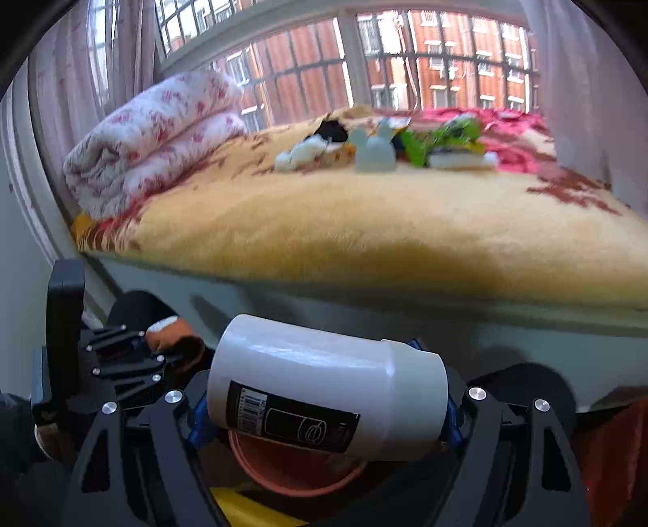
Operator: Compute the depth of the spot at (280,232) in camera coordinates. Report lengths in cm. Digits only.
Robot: 22.2
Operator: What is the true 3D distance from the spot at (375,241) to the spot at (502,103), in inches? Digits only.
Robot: 35.2
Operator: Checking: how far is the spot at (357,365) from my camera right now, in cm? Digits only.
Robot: 7.9
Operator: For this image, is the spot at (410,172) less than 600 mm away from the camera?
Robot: Yes
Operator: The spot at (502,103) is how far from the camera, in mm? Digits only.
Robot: 533
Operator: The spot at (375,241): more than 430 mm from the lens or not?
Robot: No
